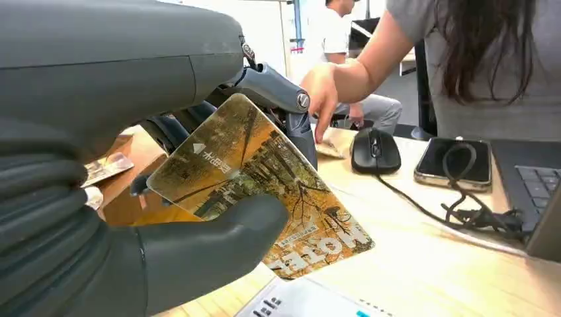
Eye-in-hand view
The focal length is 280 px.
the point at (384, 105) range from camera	158.6 centimetres
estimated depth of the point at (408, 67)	204.0 centimetres
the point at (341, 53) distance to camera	156.2 centimetres
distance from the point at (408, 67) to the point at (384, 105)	67.6 centimetres
